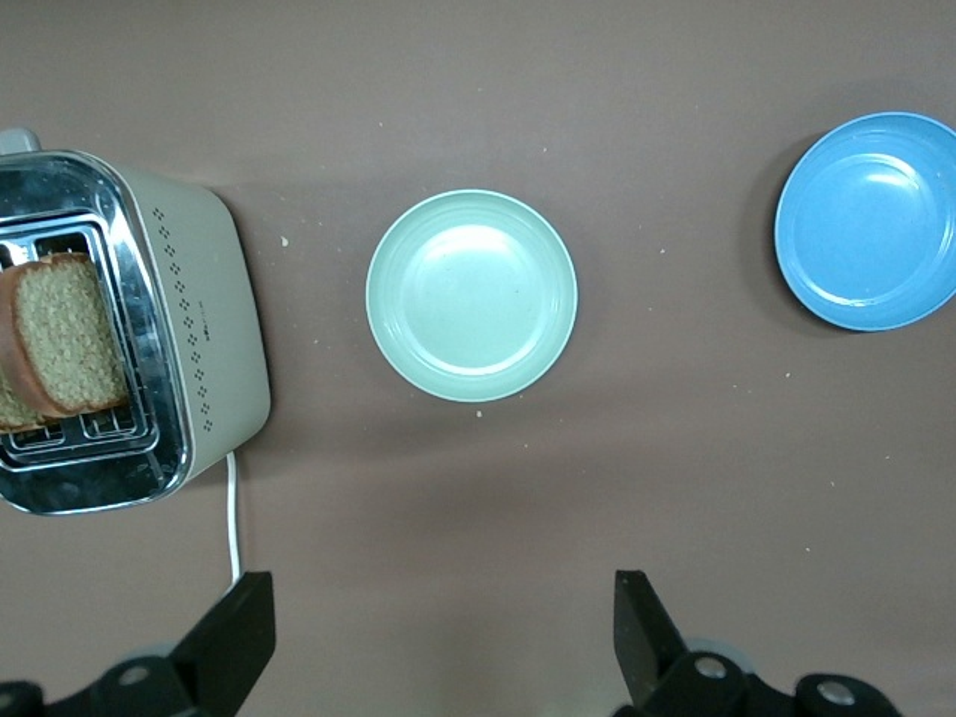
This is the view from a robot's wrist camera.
### To bring the toaster and the gripper together by moving only the gripper, which way should it go in the camera view: right or left?
left

### Would a gripper entering from the right border of the photo reach the toaster sooner than one entering from the left border?
no

